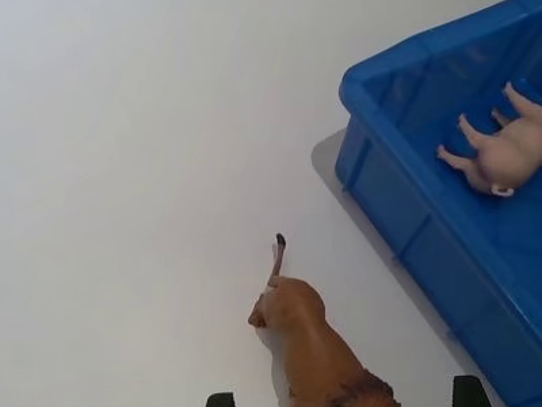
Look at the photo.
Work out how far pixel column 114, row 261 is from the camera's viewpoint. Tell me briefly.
Pixel column 114, row 261 is at a depth of 0.260 meters.

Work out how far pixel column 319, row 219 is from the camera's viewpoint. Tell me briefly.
Pixel column 319, row 219 is at a depth of 0.285 meters.

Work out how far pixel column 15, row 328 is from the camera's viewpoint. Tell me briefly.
Pixel column 15, row 328 is at a depth of 0.240 meters.

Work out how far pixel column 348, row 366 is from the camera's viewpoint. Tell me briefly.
Pixel column 348, row 366 is at a depth of 0.195 meters.

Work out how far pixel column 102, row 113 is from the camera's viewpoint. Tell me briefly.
Pixel column 102, row 113 is at a depth of 0.297 meters.

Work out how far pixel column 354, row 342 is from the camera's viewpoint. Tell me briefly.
Pixel column 354, row 342 is at a depth of 0.255 meters.

